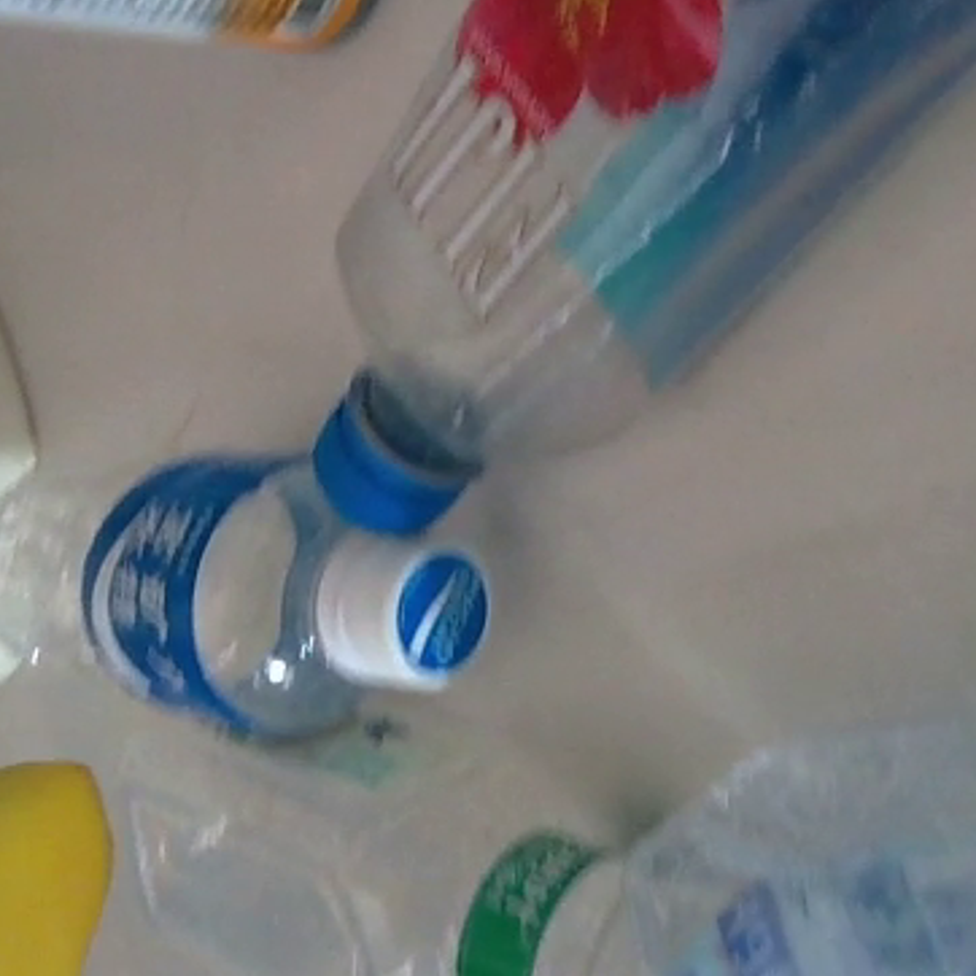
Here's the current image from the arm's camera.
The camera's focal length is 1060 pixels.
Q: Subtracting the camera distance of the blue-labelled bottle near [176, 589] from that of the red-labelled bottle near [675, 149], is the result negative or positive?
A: negative
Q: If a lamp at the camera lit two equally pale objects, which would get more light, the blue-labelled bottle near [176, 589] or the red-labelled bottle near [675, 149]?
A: the red-labelled bottle
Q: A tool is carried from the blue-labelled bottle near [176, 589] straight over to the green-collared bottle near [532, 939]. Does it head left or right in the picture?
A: right
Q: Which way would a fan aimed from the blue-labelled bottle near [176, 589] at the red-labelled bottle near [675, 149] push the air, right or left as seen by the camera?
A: right
